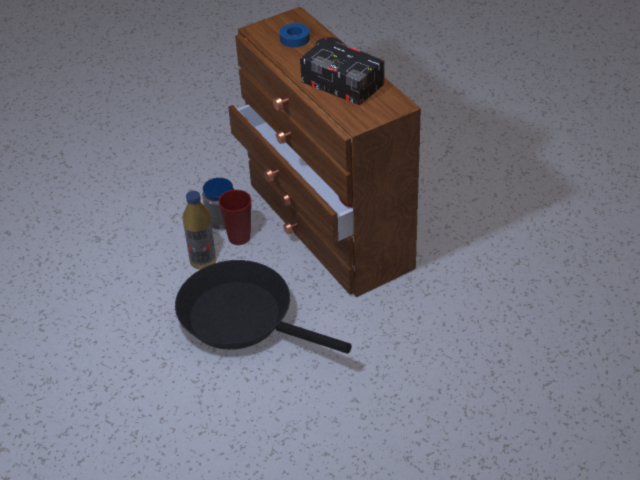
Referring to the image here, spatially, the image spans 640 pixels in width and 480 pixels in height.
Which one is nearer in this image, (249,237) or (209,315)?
(209,315)

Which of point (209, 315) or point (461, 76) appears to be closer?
point (209, 315)

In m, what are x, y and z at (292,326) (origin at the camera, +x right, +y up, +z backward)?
(-0.055, -0.174, -2.193)

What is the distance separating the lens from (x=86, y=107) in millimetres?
2848

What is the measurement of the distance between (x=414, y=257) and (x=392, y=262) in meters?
0.060

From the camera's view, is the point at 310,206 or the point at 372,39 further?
the point at 372,39

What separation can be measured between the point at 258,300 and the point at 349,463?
0.455m

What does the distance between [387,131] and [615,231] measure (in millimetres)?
674

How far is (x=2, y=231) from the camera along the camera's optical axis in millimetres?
2508

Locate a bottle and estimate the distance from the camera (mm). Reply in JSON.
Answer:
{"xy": [198, 232], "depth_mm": 2317}

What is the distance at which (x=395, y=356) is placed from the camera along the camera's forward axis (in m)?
2.191

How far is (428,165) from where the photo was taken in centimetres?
262.3

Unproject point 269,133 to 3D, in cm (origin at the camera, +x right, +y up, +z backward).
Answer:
(-11.3, 23.9, -244.7)

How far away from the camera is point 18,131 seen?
278.3cm

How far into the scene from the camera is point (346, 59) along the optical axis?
2.101 metres

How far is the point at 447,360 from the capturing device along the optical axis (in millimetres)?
2178

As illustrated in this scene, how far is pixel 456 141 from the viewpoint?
2686 mm

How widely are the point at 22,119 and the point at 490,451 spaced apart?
4.995 ft
